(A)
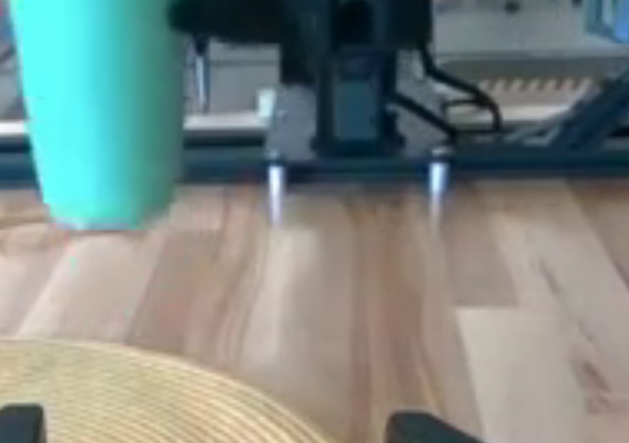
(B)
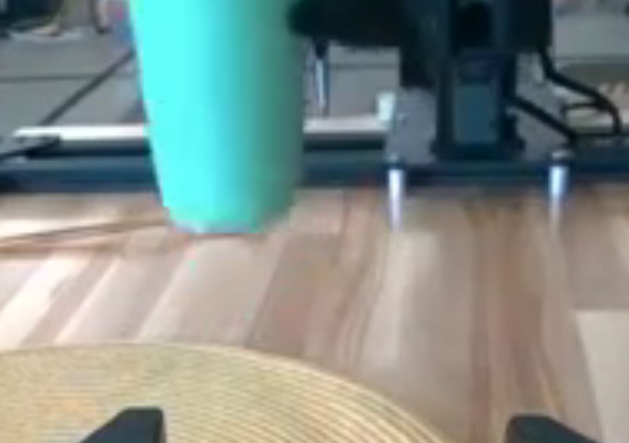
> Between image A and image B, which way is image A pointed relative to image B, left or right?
right
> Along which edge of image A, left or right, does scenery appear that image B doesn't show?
right
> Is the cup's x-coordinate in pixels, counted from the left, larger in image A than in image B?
no
